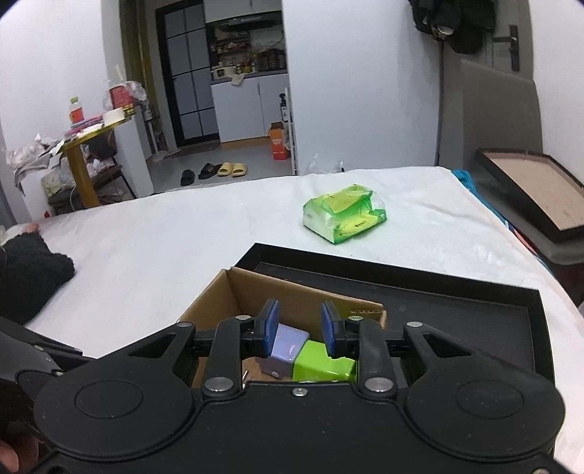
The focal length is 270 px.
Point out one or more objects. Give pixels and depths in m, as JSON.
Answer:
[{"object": "purple cube", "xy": [287, 344], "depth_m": 0.217}]

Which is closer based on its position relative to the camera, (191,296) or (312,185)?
(191,296)

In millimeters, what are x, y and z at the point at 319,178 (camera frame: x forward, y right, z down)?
(635, 48, -145)

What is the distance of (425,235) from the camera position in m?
0.42

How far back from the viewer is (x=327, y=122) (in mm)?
1384

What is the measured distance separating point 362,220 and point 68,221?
863mm

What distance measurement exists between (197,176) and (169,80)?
1.55m

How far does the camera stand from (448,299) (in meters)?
0.29

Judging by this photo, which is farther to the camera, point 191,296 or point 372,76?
point 372,76

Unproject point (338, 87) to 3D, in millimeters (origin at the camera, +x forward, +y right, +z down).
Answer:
(1272, 205, -811)

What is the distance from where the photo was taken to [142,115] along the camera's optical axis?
2.34 metres

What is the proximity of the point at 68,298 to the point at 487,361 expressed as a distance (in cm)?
56.9

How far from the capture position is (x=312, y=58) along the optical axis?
1180 mm

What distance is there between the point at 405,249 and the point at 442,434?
1.263 ft

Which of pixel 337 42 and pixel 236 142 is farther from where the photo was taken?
pixel 236 142

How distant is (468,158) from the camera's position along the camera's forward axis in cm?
64.2

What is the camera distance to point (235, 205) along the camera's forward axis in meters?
0.57

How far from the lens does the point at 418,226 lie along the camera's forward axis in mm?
441
